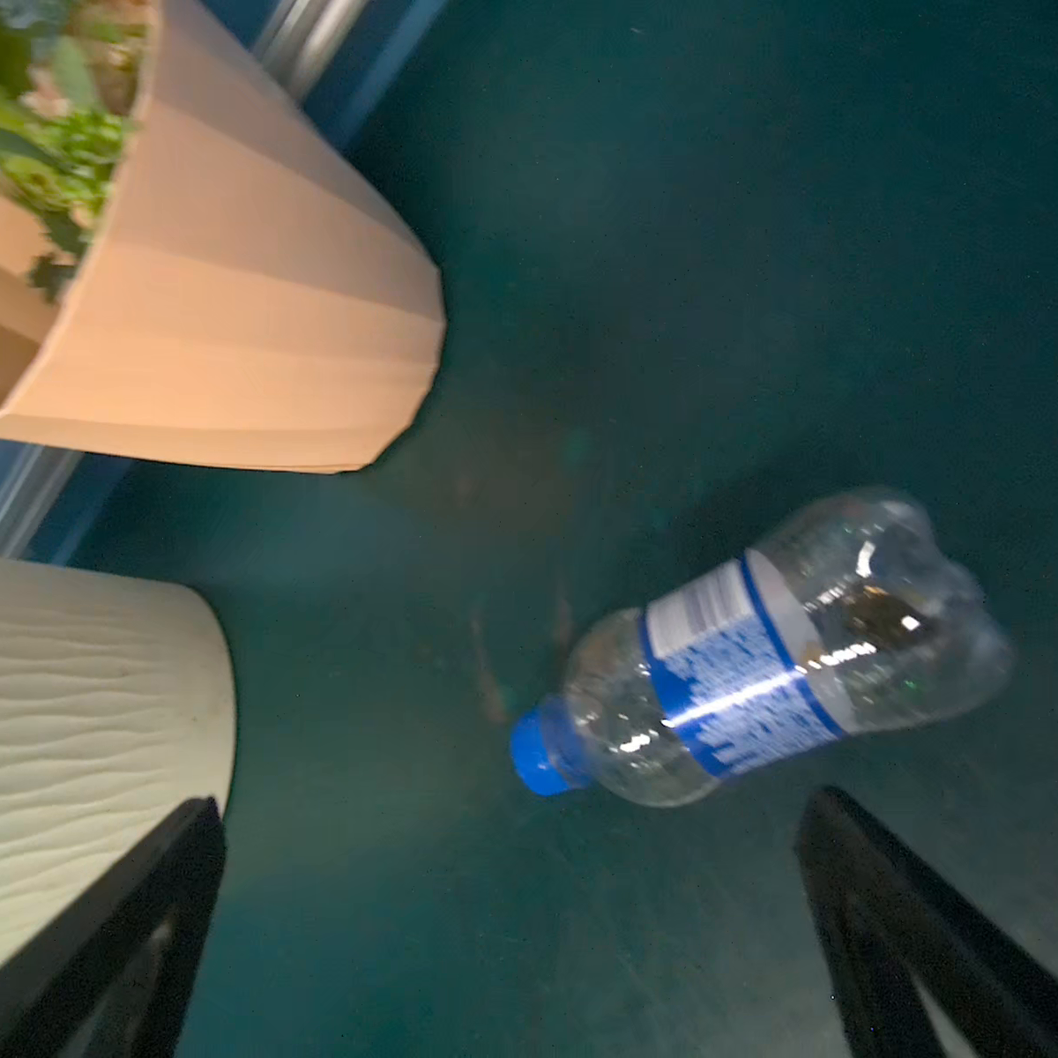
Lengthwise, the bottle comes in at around 152 millimeters.
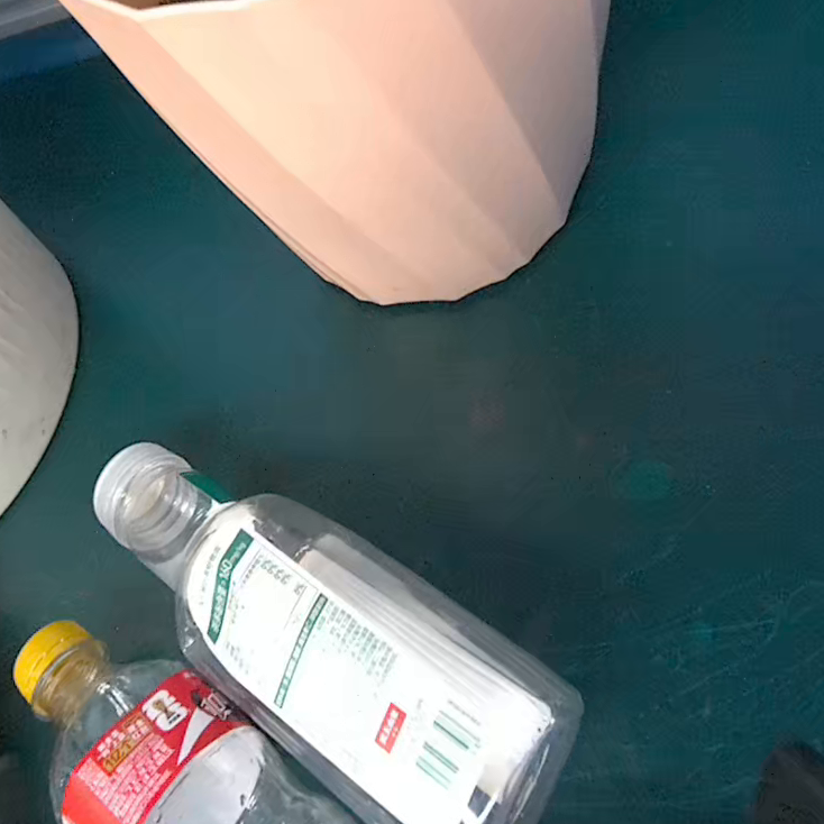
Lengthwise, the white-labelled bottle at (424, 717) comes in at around 202 millimeters.
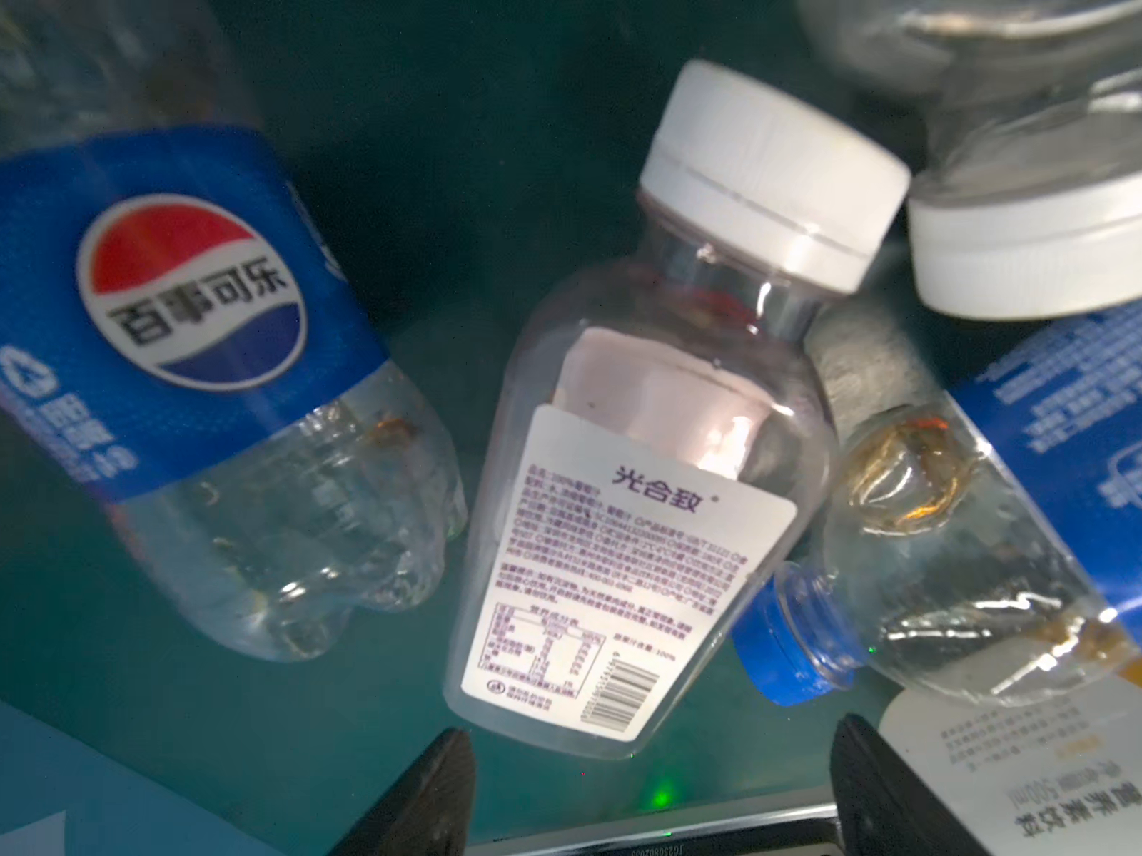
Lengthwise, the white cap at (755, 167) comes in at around 40 millimeters.
